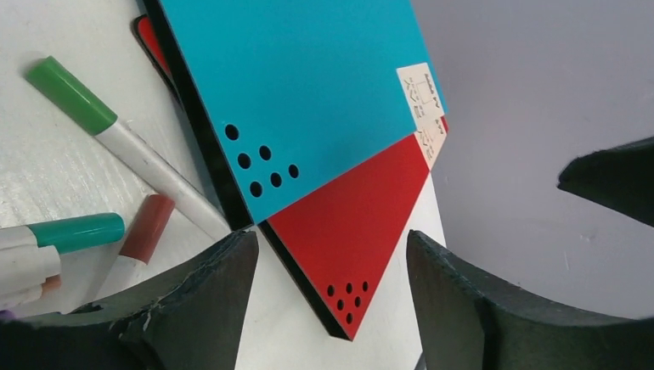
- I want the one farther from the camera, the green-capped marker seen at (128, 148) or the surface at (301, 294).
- the surface at (301, 294)
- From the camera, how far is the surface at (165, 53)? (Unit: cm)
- 17.8 centimetres
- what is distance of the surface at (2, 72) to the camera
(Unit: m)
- 0.131 metres
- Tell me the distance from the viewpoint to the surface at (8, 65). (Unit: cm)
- 13.3 centimetres
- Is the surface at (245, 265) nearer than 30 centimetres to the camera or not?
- yes
